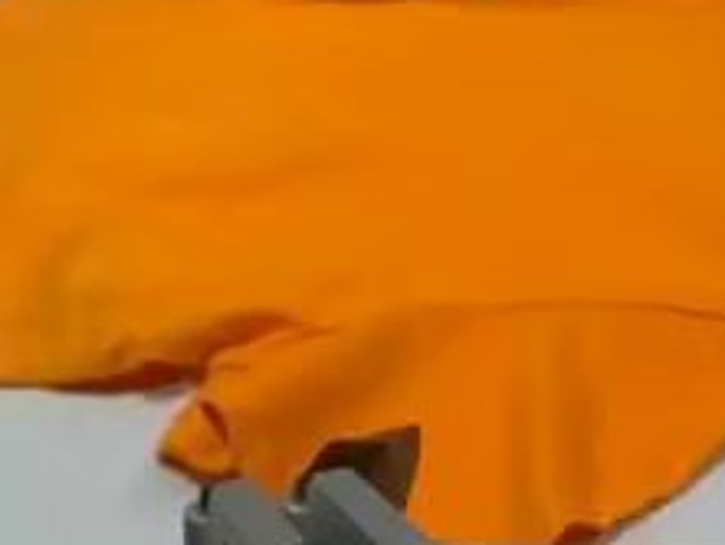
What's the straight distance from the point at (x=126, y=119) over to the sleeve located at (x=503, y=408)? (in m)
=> I get 0.294 m.
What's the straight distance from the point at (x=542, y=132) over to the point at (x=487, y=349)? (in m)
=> I get 0.165 m.
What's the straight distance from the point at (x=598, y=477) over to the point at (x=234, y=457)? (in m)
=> I get 0.100 m.
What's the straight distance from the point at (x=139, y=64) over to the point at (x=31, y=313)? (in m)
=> I get 0.237 m.
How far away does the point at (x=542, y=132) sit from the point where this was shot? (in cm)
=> 47.3 cm from the camera.
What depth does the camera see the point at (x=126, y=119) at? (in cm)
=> About 54.1 cm from the camera.
